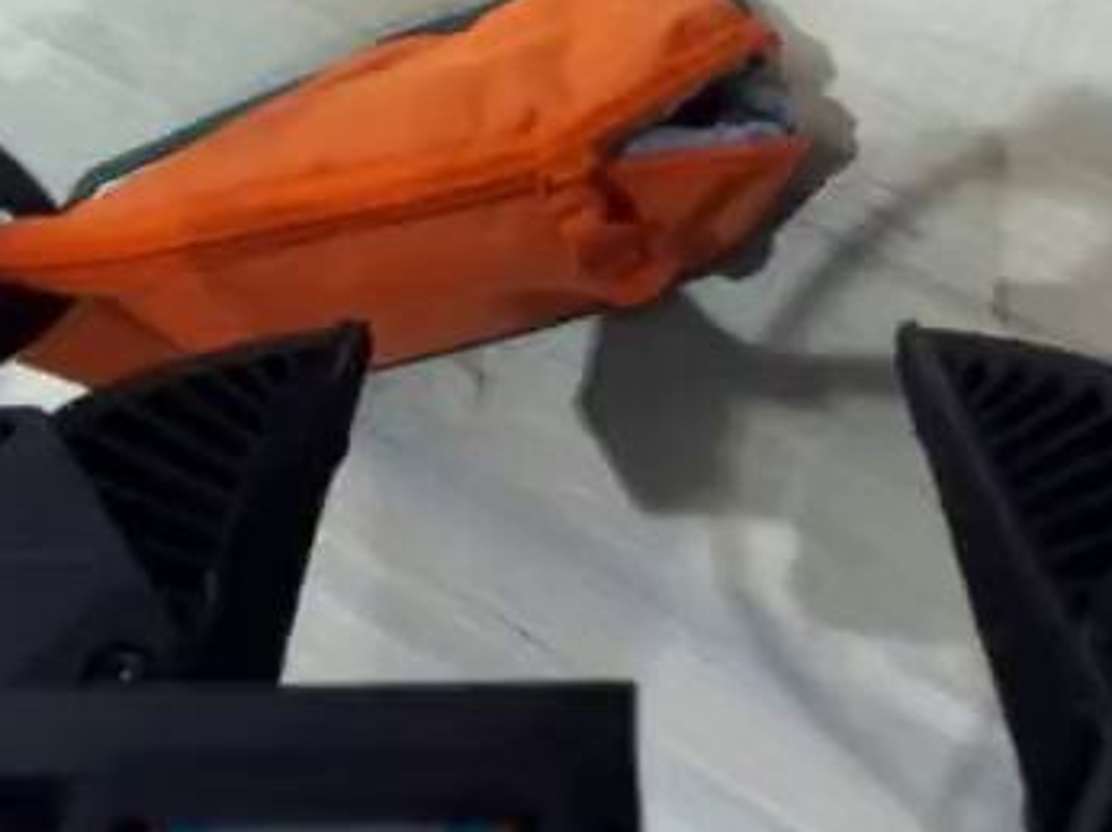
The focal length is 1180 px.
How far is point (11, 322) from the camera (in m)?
0.271
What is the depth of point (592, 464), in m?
0.329
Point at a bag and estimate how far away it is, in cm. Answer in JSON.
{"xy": [483, 184], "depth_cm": 23.3}
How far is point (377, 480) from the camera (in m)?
0.351
